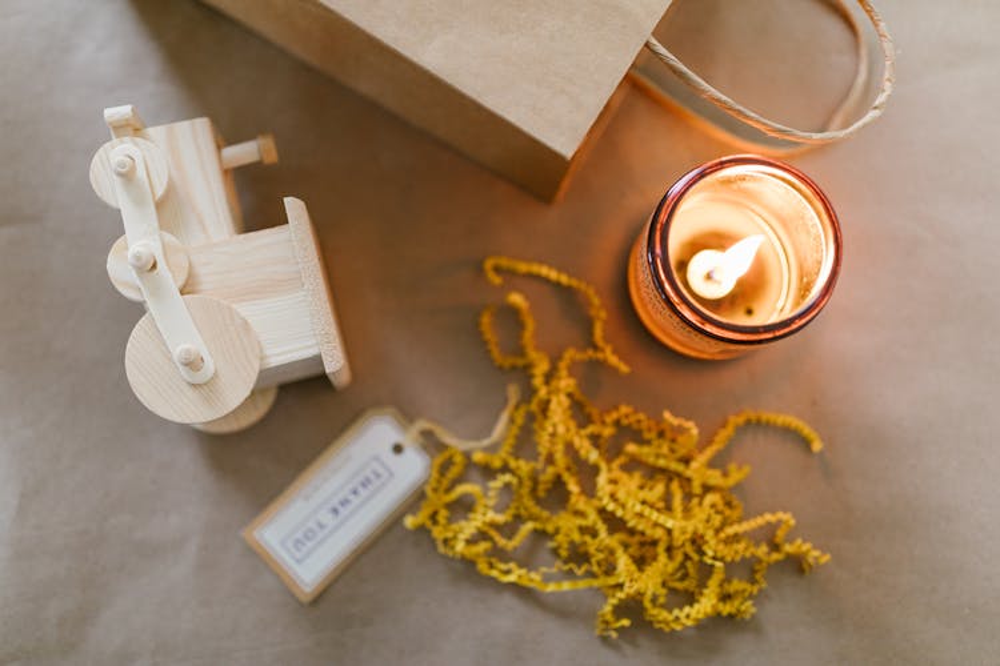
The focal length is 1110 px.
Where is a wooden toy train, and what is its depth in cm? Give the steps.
Location: (211, 276)
Edge pixels: (128, 105), (267, 409)
Size in the image = sqrt((267 - 128)^2 + (409 - 105)^2) = 334 px
True size ≈ 12.2 cm
Distance = focal length * true size / size in the image = 1110 * 12.2 / 334 = 40.5 cm
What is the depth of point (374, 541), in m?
0.46
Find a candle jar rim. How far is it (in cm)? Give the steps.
Location: (704, 316)
Edge pixels: (654, 215), (823, 305)
Size in the image = sqrt((823 - 654)^2 + (305 - 215)^2) = 191 px
True size ≈ 7.1 cm
Distance = focal length * true size / size in the image = 1110 * 7.1 / 191 = 41.3 cm
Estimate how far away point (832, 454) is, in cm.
46.7
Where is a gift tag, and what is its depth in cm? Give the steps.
Location: (339, 504)
Edge pixels: (275, 572), (406, 428)
Size in the image = sqrt((406 - 275)^2 + (572 - 428)^2) = 195 px
True size ≈ 8.0 cm
Distance = focal length * true size / size in the image = 1110 * 8.0 / 195 = 45.5 cm
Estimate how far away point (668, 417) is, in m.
0.46
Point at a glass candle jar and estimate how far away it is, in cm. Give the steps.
Location: (735, 259)
Edge pixels: (644, 323), (823, 195)
Size in the image = sqrt((823 - 644)^2 + (323 - 195)^2) = 220 px
True size ≈ 8.6 cm
Distance = focal length * true size / size in the image = 1110 * 8.6 / 220 = 43.4 cm
